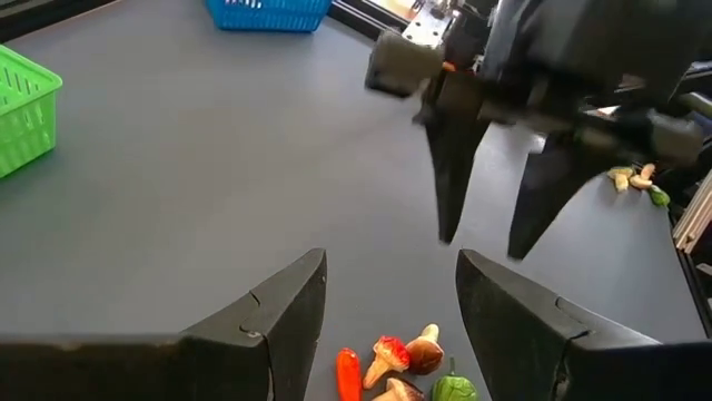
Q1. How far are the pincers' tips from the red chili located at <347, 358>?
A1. Something like 14.2 cm.

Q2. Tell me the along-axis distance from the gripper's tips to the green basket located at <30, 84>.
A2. 14.2 cm in the pointing direction.

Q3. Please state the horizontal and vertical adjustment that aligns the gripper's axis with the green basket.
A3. Correction is 22.0 cm to the left and 5.0 cm up.

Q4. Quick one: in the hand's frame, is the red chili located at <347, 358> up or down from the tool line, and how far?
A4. The TCP, moving up or down in the gripper's frame to center on the red chili located at <347, 358>, needs to go 11.4 cm down.

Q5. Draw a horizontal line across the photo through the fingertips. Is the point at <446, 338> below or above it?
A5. In the photo, the point at <446, 338> is below the fingertips.

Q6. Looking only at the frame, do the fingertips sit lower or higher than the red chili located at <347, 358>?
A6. The fingertips are higher in the frame.

